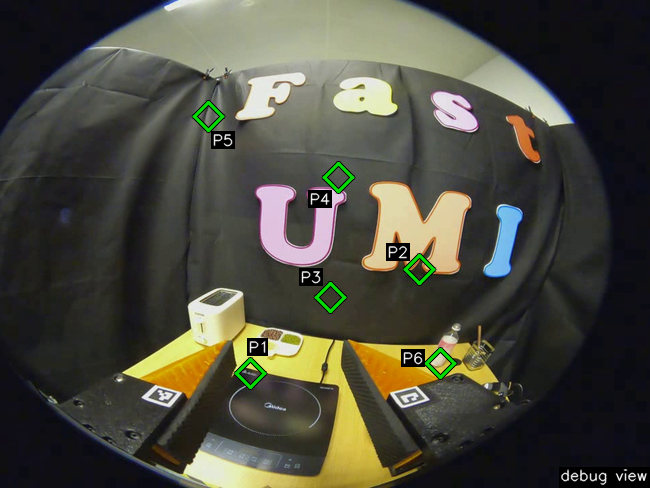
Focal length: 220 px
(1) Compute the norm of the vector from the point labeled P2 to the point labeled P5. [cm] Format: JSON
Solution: {"result_cm": 117.0}
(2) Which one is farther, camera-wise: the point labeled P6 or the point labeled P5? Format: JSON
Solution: {"result": "point labeled P5"}
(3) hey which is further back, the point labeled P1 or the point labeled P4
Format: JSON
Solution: {"result": "point labeled P4"}
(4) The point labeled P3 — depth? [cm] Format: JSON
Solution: {"result_cm": 75.1}
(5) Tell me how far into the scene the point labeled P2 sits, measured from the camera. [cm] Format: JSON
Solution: {"result_cm": 71.9}
